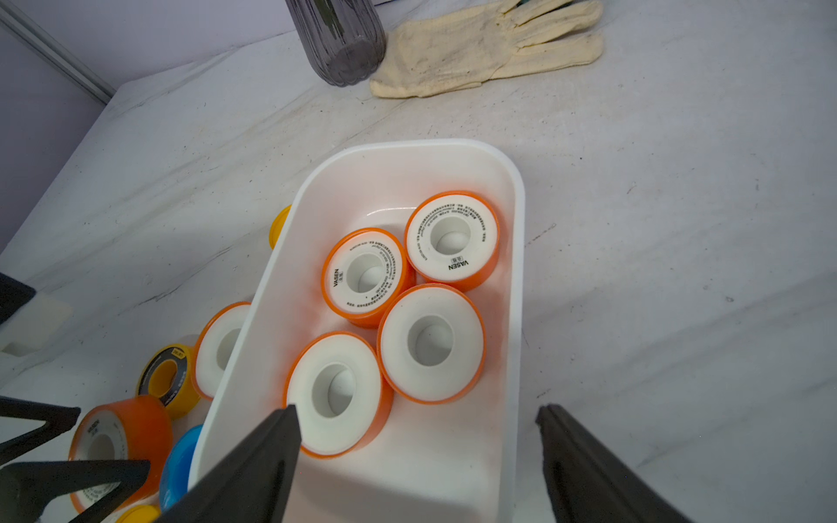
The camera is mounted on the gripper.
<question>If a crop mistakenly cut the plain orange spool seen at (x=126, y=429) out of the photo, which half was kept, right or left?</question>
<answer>right</answer>
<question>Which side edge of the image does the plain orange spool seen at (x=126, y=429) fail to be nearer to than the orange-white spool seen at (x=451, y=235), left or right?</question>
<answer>right</answer>
